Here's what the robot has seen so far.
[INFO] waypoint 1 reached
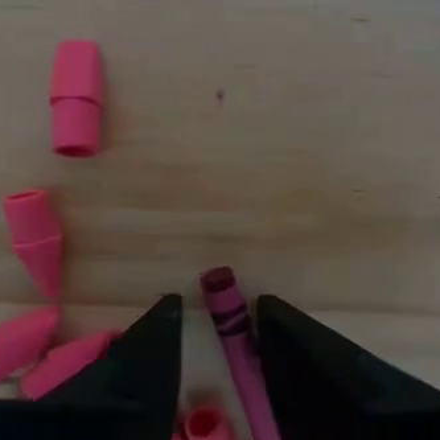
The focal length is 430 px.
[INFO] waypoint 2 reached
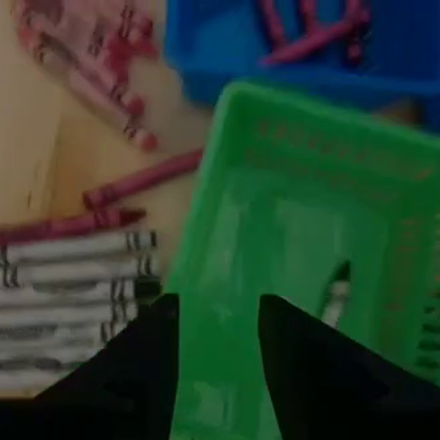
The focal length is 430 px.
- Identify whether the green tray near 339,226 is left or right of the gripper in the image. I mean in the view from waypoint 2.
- Right
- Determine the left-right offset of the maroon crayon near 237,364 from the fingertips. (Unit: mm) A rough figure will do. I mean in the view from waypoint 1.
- Right 2 mm
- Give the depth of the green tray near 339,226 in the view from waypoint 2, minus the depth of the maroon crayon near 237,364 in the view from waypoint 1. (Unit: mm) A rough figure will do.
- 109 mm
